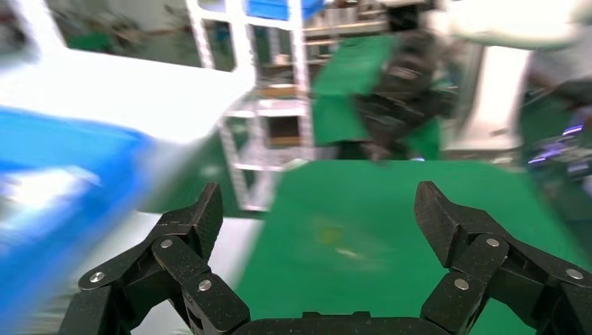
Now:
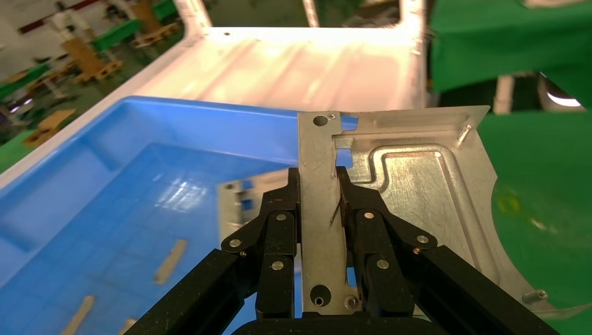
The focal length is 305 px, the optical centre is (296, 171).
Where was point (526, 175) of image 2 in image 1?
[348, 211]
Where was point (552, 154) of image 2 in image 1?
[370, 193]
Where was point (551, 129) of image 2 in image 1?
[373, 173]
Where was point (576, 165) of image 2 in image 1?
[385, 201]
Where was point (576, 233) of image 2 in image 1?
[373, 257]
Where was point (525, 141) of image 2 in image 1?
[353, 183]
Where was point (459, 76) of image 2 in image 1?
[335, 132]
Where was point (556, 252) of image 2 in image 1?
[356, 274]
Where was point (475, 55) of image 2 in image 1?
[345, 115]
